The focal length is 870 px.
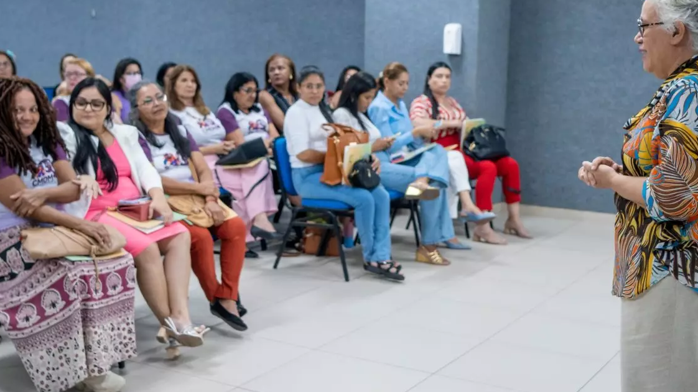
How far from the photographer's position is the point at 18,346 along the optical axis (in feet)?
10.7

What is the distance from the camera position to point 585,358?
12.4 ft

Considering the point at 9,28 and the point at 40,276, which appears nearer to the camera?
the point at 40,276

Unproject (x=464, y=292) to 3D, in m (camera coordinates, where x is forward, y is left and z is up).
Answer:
(4.80, -0.64, -0.53)

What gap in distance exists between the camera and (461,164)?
5.85 m

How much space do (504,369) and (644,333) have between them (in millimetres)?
1735

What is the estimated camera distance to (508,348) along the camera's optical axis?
389 cm

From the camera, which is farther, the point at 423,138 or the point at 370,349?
the point at 423,138

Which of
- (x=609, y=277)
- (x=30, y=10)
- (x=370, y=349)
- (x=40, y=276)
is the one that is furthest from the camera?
(x=30, y=10)

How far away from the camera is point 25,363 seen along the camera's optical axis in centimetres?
325

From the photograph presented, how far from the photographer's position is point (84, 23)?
31.3ft

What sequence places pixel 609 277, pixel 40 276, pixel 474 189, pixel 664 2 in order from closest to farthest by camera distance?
pixel 664 2
pixel 40 276
pixel 609 277
pixel 474 189

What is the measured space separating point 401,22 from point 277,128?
1341mm

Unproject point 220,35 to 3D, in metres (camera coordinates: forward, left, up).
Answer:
(8.62, 1.27, 1.60)

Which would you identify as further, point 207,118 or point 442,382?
point 207,118

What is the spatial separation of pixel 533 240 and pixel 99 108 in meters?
3.42

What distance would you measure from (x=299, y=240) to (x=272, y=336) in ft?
5.66

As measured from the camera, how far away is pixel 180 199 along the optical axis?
4102 millimetres

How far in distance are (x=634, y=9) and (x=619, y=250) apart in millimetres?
4938

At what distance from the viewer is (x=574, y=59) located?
6790 mm

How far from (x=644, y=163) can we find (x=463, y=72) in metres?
4.67

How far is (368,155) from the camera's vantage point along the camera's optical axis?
16.7ft

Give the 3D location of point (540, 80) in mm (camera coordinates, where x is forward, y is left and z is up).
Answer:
(6948, -1535, 928)
